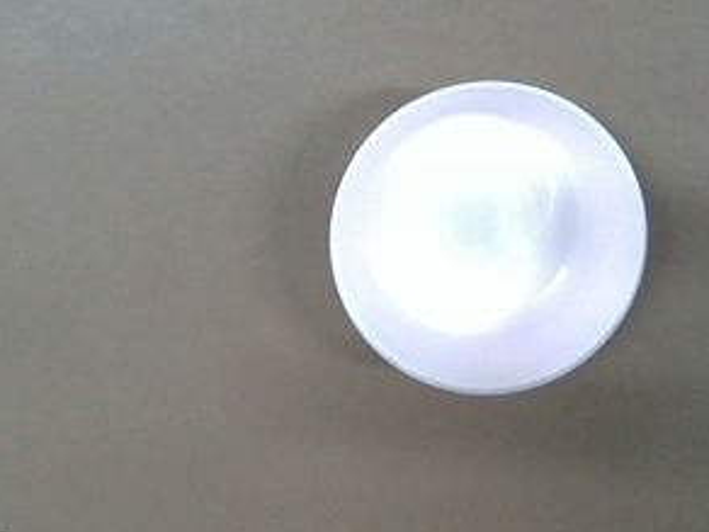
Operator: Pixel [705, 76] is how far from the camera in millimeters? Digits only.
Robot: 386
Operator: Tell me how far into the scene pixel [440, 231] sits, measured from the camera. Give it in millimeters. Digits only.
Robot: 393
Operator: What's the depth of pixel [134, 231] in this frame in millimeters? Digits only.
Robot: 403
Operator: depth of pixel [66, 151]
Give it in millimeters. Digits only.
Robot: 397
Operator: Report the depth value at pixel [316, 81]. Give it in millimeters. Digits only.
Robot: 390
